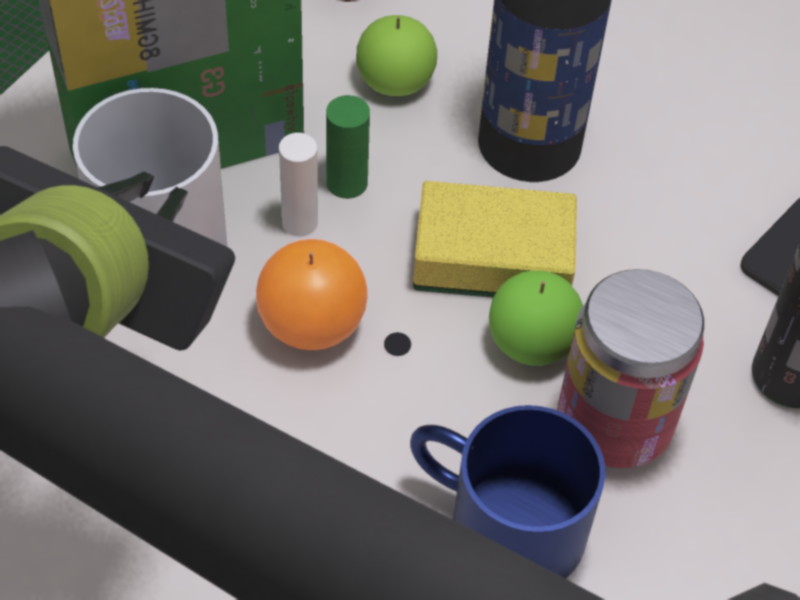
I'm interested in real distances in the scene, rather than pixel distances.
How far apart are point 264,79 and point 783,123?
1.279 feet

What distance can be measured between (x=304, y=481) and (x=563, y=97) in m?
0.612

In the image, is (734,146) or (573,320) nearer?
(573,320)

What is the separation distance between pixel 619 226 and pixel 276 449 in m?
0.635

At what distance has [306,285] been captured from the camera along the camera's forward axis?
96.1cm

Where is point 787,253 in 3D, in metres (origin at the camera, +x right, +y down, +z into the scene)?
(0.267, -0.032, 1.060)

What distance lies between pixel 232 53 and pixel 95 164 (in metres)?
0.115

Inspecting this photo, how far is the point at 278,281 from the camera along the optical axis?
966 millimetres

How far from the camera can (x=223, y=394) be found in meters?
0.987

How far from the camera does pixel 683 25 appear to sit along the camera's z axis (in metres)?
1.200

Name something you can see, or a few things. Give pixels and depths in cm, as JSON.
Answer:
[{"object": "cylinder", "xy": [299, 184], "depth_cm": 101.9}, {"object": "mug", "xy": [523, 481], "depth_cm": 95.3}]

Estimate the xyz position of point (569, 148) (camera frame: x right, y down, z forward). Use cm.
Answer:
(11.9, -10.7, 108.3)

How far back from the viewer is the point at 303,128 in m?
1.097

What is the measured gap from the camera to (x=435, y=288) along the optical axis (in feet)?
3.398

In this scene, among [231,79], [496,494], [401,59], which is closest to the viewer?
[496,494]

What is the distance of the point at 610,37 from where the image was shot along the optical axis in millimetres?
1189

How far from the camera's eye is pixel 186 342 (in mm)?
728

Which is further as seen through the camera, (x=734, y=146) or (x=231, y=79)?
(x=734, y=146)
